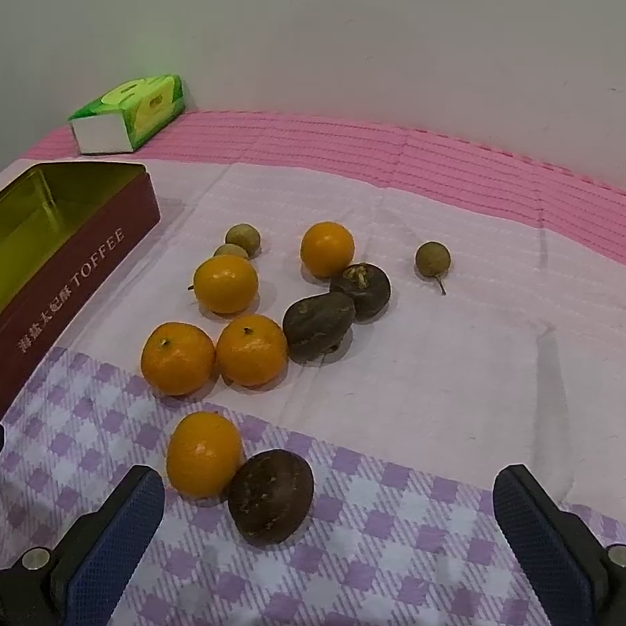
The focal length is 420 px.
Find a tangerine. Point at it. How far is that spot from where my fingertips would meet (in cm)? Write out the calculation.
Where the fingertips would meet: pixel (333, 465), depth ≈ 12.9 cm
Tangerine: pixel (251, 348), depth ≈ 20.8 cm
Forward = object depth − fingertip depth = 20.8 − 12.9 = 7.9 cm
Right of the fingertips ≈ -4.1 cm
Down from the fingertips ≈ -3.8 cm
Distance = √(forward² + right² + down²) = √(7.9² + (-4.1)² + (-3.8)²) = 9.7 cm
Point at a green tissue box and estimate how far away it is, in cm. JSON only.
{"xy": [115, 122], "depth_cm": 38.4}
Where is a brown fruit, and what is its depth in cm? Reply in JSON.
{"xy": [270, 495], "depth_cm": 16.1}
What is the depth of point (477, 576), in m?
0.163
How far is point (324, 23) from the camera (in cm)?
35.8
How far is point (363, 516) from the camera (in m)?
0.184
